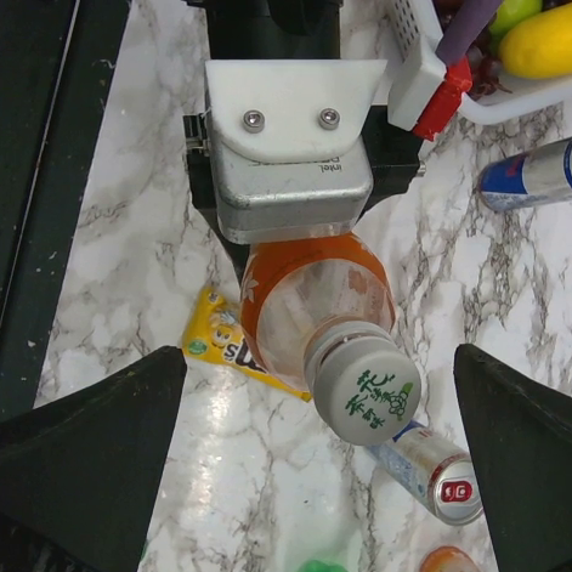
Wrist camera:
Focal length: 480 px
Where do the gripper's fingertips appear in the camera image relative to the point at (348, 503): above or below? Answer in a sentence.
The gripper's fingertips appear above the point at (348, 503) in the camera image.

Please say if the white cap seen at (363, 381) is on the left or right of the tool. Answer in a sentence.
Aligning the TCP with the white cap seen at (363, 381) requires a shift to the right.

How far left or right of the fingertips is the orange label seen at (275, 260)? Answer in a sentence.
The horizontal offset in the image from the tool tip to the orange label seen at (275, 260) is 1.5 centimetres left.

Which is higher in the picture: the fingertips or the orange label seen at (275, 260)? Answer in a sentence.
In the picture, the orange label seen at (275, 260) appears higher than the fingertips.

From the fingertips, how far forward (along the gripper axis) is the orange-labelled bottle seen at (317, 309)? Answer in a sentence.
Moving straight along its axis, the tool tip reaches the level of the orange-labelled bottle seen at (317, 309) after 1.5 centimetres.

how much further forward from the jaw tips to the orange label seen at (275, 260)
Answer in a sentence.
The forward offset of the orange label seen at (275, 260) from the gripper's fingertips along the gripper's axis is 3.8 centimetres.

